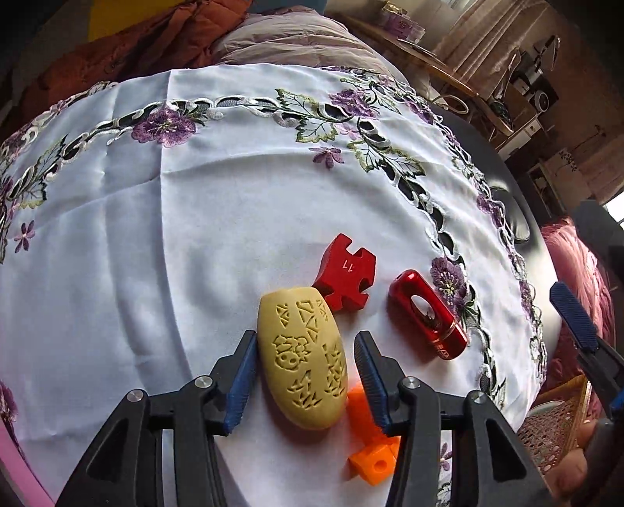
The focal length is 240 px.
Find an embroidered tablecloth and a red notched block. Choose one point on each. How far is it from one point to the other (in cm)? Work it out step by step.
Embroidered tablecloth: pixel (155, 233), depth ~ 12.4 cm
Red notched block: pixel (345, 279), depth ~ 13.7 cm
Offset in the image plane ~ 11.8 cm
Depth offset = 13.7 - 12.4 = 1.3 cm
Distance = sqrt(offset in the image plane**2 + depth offset**2) = sqrt(11.8**2 + 1.3**2) = 11.9 cm
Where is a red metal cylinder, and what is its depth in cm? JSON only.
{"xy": [426, 313], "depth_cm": 15.1}
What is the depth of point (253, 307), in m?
0.130
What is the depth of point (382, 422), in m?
0.066
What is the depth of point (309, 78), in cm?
23.0
